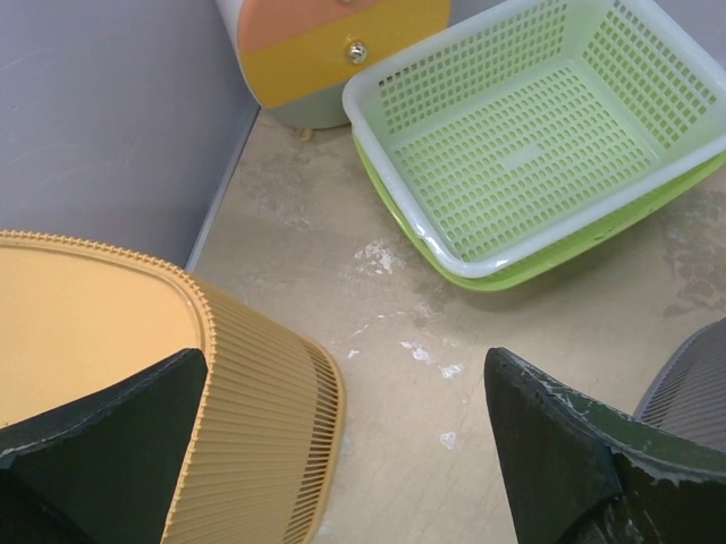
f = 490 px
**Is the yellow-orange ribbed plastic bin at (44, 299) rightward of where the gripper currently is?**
no

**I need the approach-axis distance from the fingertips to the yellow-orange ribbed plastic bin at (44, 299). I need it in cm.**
8.2

